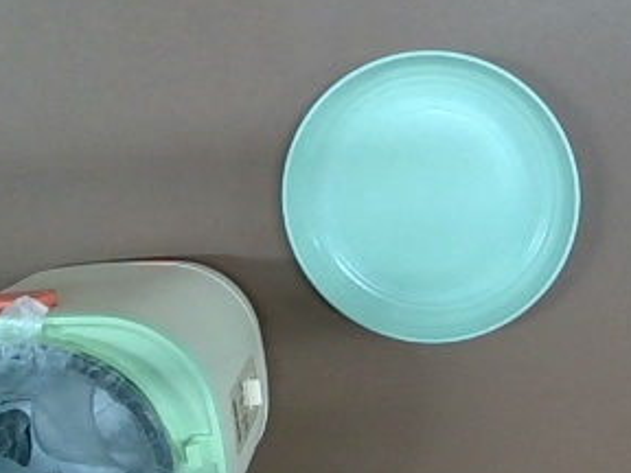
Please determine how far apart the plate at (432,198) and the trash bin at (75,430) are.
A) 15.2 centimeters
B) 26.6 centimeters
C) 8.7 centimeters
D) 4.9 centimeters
B
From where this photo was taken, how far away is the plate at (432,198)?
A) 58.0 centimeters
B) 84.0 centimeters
A
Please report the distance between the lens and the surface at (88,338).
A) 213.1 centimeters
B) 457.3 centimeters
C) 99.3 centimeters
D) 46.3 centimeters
D
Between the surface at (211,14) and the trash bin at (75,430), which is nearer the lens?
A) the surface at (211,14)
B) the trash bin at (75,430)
B
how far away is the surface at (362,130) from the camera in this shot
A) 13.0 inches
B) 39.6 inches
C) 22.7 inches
C
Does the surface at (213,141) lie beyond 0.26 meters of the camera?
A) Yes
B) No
A
